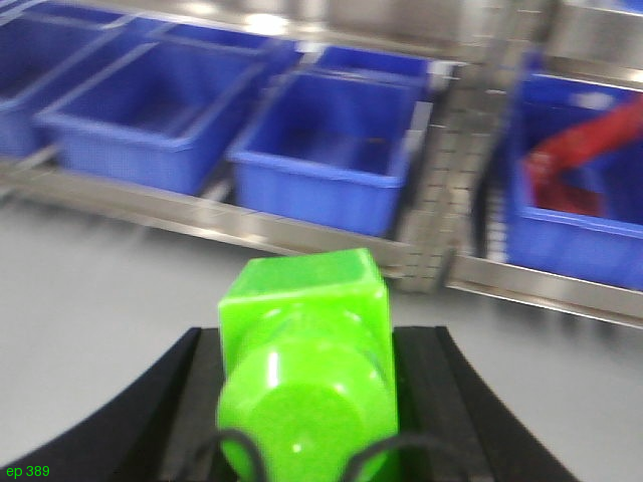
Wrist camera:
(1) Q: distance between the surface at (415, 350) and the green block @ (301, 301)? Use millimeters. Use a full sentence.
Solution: The estimated distance from the green block @ (301, 301) to the surface at (415, 350) is 28 mm.
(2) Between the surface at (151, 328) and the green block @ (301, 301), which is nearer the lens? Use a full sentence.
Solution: Between the green block @ (301, 301) and the surface at (151, 328), the one that comes first in depth is the green block @ (301, 301).
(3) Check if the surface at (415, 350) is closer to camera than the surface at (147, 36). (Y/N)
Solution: Y
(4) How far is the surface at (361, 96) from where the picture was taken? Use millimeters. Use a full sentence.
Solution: From the lens, the surface at (361, 96) is about 1354 mm away.
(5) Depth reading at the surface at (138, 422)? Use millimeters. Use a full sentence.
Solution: The distance from the camera to the surface at (138, 422) is 82 mm.
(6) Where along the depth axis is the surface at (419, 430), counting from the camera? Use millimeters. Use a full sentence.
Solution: From the lens, the surface at (419, 430) is about 86 mm away.
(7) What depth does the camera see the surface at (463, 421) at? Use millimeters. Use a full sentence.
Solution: Seen from the camera, the surface at (463, 421) lies at a depth of 84 mm.
